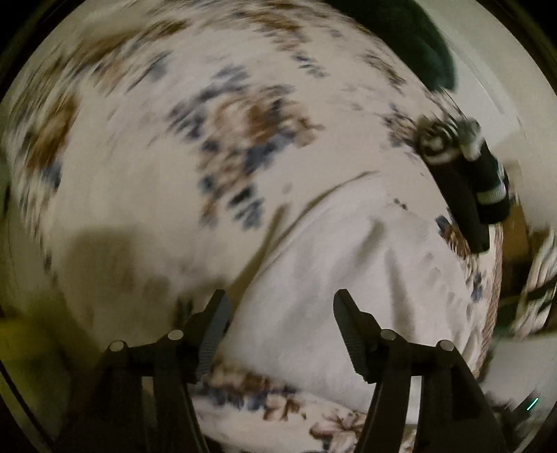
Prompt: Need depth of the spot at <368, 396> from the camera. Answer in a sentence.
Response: The camera is 0.202 metres from the spot at <368, 396>.

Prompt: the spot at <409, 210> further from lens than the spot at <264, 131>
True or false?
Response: True

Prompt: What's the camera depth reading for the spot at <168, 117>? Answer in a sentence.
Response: Its depth is about 0.208 metres.

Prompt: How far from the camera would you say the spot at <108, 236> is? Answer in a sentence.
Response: I'd say 0.178 metres.

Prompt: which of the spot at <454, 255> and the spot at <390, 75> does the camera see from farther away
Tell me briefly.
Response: The spot at <390, 75>, by depth.

